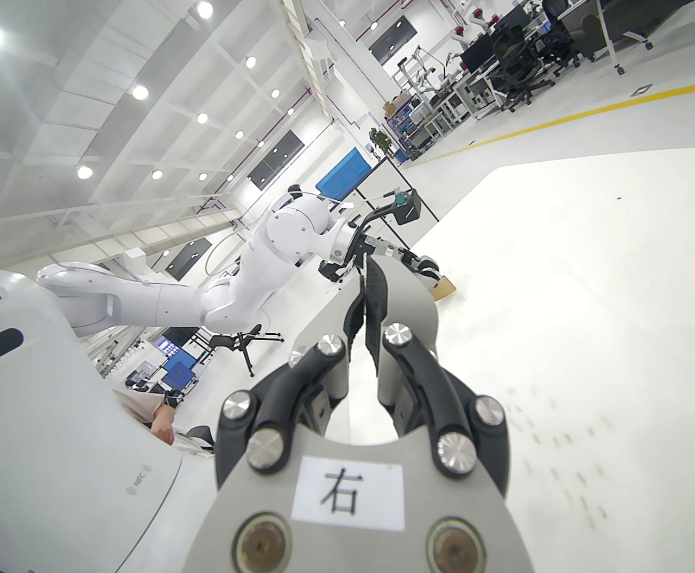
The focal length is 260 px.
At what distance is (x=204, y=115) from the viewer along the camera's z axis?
4505 millimetres

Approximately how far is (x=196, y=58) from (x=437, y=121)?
4394 mm

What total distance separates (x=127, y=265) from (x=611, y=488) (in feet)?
21.286

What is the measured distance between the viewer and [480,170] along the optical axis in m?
2.965

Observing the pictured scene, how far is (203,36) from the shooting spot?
318.7cm

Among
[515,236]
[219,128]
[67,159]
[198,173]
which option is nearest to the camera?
[515,236]

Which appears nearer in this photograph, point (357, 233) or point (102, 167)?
point (357, 233)

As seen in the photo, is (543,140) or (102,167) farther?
(102,167)

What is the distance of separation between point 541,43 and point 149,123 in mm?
5702

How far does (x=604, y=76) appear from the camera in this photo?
2244mm

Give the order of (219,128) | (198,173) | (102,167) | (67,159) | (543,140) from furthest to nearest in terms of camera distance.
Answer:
(198,173) → (219,128) → (102,167) → (67,159) → (543,140)

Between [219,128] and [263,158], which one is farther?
[263,158]

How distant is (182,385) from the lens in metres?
4.409

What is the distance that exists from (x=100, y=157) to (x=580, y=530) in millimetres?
5471

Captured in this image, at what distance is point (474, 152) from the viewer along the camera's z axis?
3553 mm

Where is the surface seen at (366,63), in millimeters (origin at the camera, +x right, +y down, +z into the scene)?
(386, -3720, 4483)

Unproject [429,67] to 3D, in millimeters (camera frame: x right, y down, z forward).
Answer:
(1750, -4287, 5235)

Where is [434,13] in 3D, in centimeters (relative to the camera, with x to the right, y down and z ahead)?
(186.3, -540.4, 507.3)

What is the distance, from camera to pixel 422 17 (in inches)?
202.60

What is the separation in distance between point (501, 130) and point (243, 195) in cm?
523.3

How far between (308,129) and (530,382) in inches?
263.68

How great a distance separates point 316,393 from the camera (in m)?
0.079

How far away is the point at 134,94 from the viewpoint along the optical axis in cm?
318.3
